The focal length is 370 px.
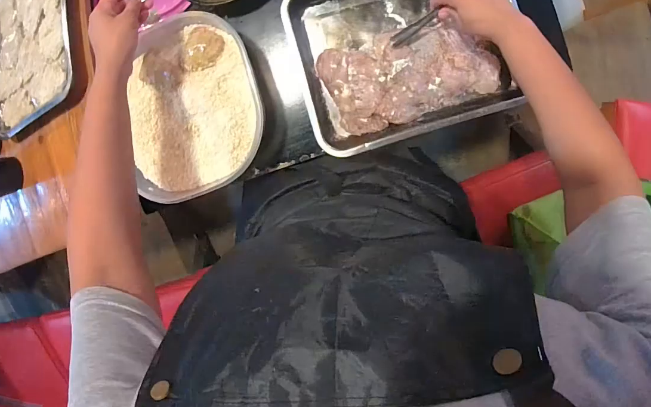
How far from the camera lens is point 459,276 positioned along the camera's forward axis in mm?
202

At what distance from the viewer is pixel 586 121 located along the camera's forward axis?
0.274 meters

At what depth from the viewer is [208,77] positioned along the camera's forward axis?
1.545 ft

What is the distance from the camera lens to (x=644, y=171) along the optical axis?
2.357ft

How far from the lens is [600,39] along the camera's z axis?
3.492 feet

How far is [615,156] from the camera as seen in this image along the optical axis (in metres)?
0.258

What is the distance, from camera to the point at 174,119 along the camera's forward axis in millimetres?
492

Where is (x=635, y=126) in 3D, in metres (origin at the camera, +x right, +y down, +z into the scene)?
(0.838, -0.182, 0.715)

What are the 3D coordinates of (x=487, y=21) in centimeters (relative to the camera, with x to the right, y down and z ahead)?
(18.1, -20.8, 35.1)

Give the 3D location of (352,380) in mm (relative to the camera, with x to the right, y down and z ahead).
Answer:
(10, 94, 177)

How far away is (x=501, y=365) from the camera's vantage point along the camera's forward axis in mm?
164

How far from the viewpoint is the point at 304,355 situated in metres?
0.189
